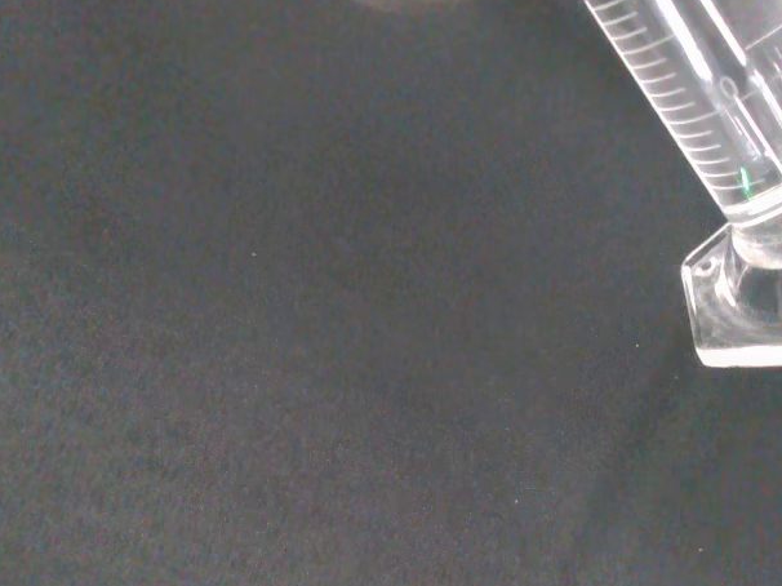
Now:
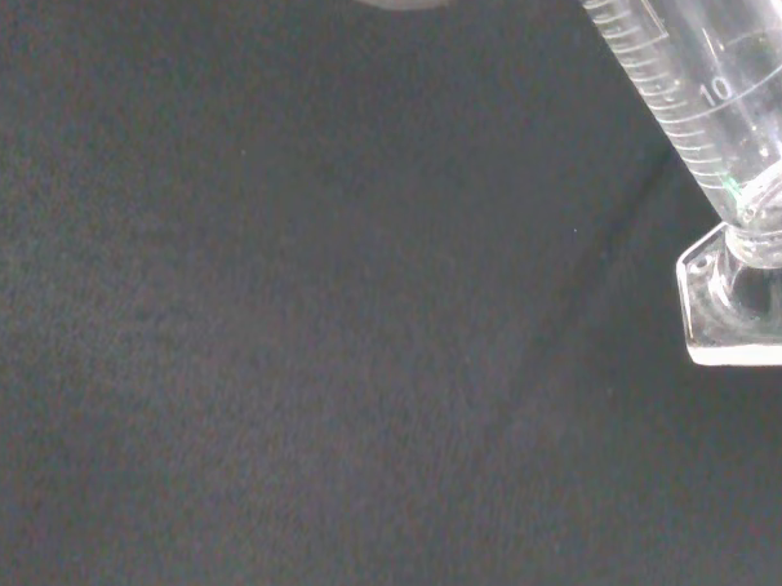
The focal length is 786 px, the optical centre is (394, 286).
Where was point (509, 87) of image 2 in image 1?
[546, 187]
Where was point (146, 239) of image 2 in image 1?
[146, 350]
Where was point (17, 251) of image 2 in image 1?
[8, 361]
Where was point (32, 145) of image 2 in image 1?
[34, 249]
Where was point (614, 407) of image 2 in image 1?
[711, 572]
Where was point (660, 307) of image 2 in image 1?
[754, 444]
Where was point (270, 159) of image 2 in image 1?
[283, 264]
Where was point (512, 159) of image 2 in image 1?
[556, 265]
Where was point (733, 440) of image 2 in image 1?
out of view
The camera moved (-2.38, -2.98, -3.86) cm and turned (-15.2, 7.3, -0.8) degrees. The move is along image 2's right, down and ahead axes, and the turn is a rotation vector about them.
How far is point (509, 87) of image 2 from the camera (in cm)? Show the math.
In image 1: (546, 187)
Lens distortion: small
Without the rotation = (546, 187) rotated by (15.2, -7.3, 0.8) degrees = (454, -32)
Disparity in y = -32 - 87 = -119 px
Pixels from centre = -32 - 286 = -318 px
Depth = (focal length * move down - pixels from centre * move ahead) / disparity = (786 * (-2.98) - (-318) * (-3.86)) / (-119) = (-2342.28 - 1227.48) / (-119) = -3569.76 / (-119) = 30.0 cm
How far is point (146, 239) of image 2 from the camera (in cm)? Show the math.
In image 1: (146, 350)
Lens distortion: small
Without the rotation = (146, 350) rotated by (15.2, -7.3, 0.8) degrees = (26, 133)
Disparity in x = 26 - 146 = -120 px
Pixels from centre = 26 - 394 = -368 px
Depth = (focal length * move right - pixels from centre * move ahead) / disparity = (786 * (-2.38) - (-368) * (-3.86)) / (-120) = (-1870.68 - 1420.48) / (-120) = -3291.16 / (-120) = 27.4 cm
